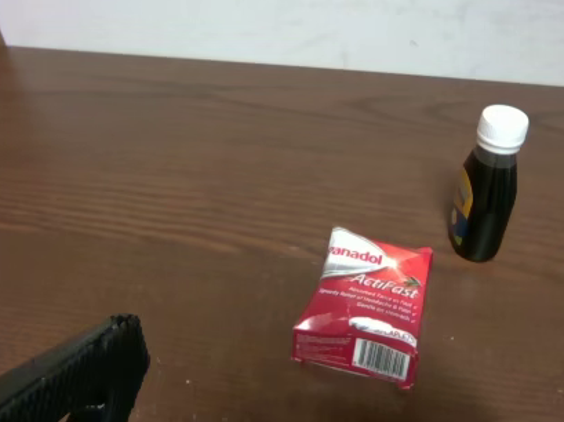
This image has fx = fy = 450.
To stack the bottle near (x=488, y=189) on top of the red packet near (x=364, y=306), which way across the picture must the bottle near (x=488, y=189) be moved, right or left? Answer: left
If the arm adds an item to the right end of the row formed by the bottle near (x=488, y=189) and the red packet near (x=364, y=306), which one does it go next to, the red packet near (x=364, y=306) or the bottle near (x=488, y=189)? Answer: the bottle
